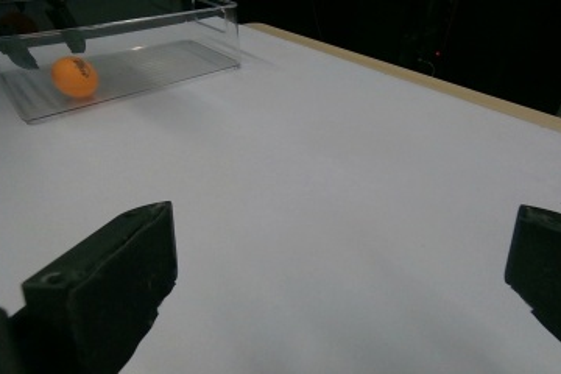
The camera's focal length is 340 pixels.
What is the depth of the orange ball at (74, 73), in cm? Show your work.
Physical size: about 4.1 cm
Edges: (74, 56), (74, 97)
Size in pixels = 97 - 56 = 41 px
Depth = focal length * physical size / size in pixels = 340 * 4.1 / 41 = 34.0 cm
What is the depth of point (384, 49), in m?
1.44
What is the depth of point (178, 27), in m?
0.40
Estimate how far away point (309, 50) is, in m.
0.53
